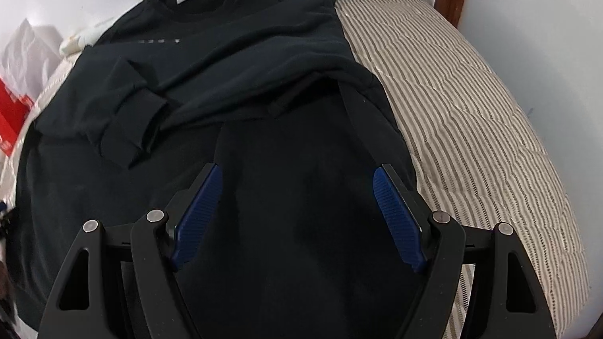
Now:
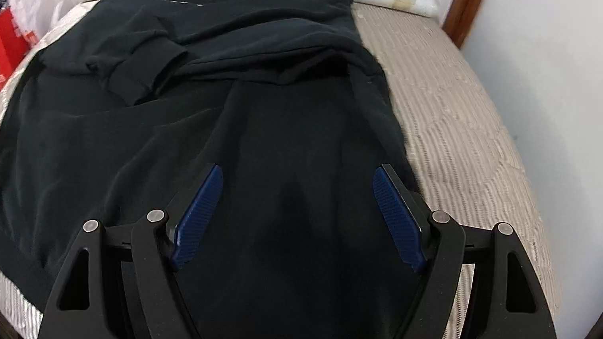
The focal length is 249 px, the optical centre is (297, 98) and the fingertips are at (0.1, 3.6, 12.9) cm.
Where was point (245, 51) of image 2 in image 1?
[227, 92]
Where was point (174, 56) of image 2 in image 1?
[156, 110]
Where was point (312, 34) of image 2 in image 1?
[293, 59]
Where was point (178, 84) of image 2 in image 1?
[167, 137]
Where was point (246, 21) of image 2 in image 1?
[225, 51]
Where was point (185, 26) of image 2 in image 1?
[165, 68]
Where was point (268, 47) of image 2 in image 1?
[250, 82]
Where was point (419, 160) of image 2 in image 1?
[431, 172]
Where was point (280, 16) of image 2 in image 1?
[260, 37]
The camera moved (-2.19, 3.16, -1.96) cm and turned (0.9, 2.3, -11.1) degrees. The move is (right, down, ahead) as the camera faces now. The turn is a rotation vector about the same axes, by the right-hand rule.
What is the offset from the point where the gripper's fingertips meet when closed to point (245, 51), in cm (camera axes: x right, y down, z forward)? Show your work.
In image 1: (227, 92)
Lens distortion: small
Corrected for the turn = (227, 92) rotated by (-0.9, -2.3, 11.1) degrees = (218, 81)
Parallax in y = 81 - 51 = 30 px
Pixels from centre = 81 - 98 = -17 px
Depth = (focal length * move down - pixels from centre * move ahead) / parallax = (249 * 3.16 - (-17) * (-1.96)) / 30 = (786.84 - 33.32) / 30 = 753.52 / 30 = 25.1 cm
Right of the camera ~ -5.4 cm
Down from the camera ~ -4.9 cm
From the fingertips = (right, down, depth) - fingertips = (-5.4, -4.9, 25.1) - (0.1, 3.6, 12.9) = (-5.5, -8.5, 12.2) cm
Between the fingers? no
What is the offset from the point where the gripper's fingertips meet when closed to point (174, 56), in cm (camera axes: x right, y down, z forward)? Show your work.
In image 1: (156, 110)
Lens distortion: too large to triangulate
Estimated depth ~ 23.9 cm
Right of the camera ~ -13.2 cm
Down from the camera ~ -4.5 cm
From the fingertips = (right, down, depth) - fingertips = (-13.2, -4.5, 23.9) - (0.1, 3.6, 12.9) = (-13.3, -8.1, 11.0) cm
Between the fingers? no
